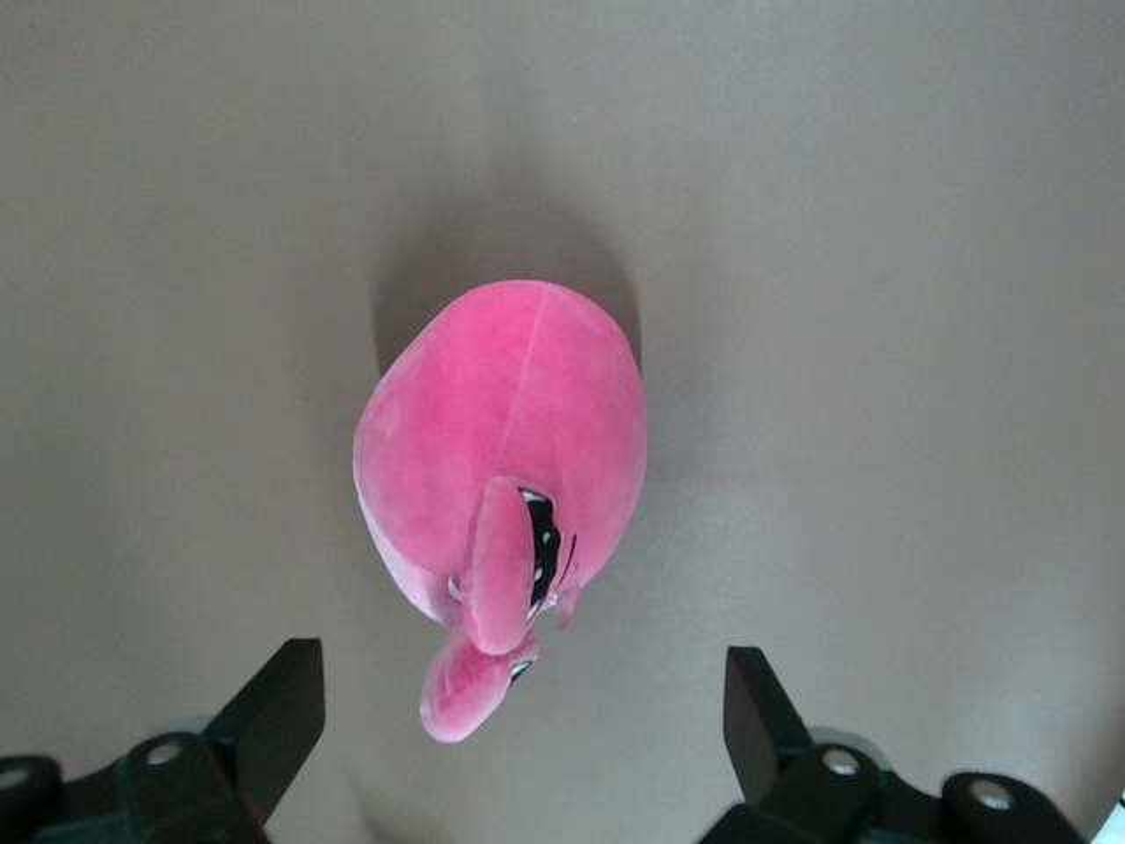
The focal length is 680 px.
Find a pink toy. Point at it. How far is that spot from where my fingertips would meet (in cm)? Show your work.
Where the fingertips would meet: pixel (524, 687), depth ~ 16.4 cm
Pink toy: pixel (501, 443), depth ~ 28.3 cm
Ahead = object depth - fingertip depth = 28.3 - 16.4 = 11.9 cm
Right of the fingertips ~ -1.7 cm
Down from the fingertips ~ -5.6 cm
Distance = sqrt(ahead**2 + right**2 + down**2) = sqrt(11.9**2 + (-1.7)**2 + (-5.6)**2) = 13.3 cm
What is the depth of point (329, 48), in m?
0.343
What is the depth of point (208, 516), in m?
0.485
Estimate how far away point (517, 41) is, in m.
0.330
